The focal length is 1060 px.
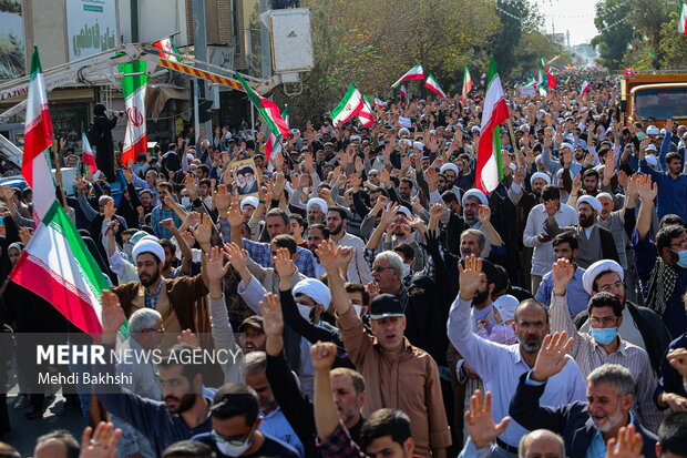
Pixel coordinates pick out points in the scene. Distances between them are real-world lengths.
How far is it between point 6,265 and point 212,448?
5.15 meters

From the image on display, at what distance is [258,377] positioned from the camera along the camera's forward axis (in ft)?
15.2

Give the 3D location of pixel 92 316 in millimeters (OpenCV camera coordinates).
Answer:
(-1371, 478, 5785)

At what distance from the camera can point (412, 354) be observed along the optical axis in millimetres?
5133

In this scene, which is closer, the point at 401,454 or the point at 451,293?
the point at 401,454

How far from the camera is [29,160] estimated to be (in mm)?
7016

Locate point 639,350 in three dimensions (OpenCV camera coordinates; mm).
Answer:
(1501, 617, 5363)

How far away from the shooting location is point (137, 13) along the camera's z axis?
30969mm

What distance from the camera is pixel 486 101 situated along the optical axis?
11.7m

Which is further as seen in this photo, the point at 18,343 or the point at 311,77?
the point at 311,77

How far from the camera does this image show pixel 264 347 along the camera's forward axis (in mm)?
5242

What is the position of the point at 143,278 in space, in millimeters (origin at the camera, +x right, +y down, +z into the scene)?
(-1249, 311, 6617)

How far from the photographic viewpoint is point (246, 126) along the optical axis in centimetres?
3250

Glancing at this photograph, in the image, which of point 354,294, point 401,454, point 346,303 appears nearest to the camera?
point 401,454

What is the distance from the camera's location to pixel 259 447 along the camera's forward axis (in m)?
4.11

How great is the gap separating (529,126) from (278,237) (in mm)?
14805

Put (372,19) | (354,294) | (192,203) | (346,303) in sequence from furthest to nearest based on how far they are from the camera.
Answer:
(372,19) → (192,203) → (354,294) → (346,303)

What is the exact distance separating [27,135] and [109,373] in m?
2.95

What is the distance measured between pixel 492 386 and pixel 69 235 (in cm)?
262

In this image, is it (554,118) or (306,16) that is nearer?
(306,16)

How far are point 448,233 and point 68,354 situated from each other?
14.2ft

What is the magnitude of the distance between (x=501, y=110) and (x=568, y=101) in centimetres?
2769

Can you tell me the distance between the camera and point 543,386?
4496 millimetres
